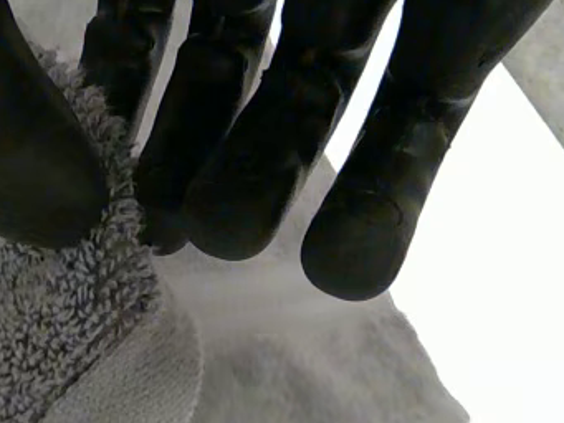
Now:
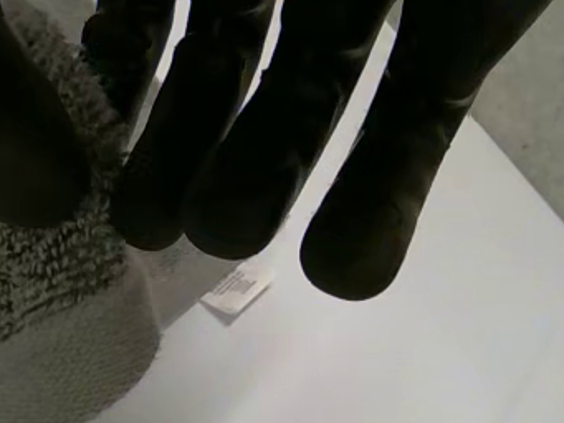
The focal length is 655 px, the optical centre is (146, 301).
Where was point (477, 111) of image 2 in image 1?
out of view
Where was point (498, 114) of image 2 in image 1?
out of view
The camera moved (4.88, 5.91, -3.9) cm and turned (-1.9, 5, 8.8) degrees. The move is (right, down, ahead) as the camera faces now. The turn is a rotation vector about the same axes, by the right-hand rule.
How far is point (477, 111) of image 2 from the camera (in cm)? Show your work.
In image 1: out of view, so can't triangulate
Depth ≈ 65.6 cm
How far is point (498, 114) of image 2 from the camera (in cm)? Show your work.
In image 1: out of view, so can't triangulate
Depth ≈ 64.7 cm
